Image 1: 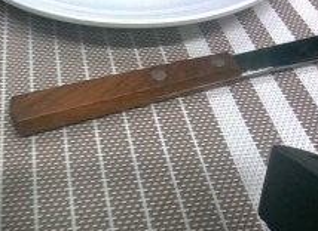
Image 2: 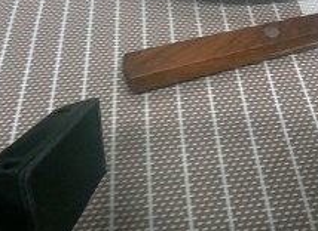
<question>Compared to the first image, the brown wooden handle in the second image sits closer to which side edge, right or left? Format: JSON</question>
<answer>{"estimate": "right"}</answer>
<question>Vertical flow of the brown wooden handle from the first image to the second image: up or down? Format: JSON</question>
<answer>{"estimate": "up"}</answer>
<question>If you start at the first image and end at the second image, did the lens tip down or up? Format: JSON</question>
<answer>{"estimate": "down"}</answer>
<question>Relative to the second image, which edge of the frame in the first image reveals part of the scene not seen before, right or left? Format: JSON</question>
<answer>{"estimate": "right"}</answer>
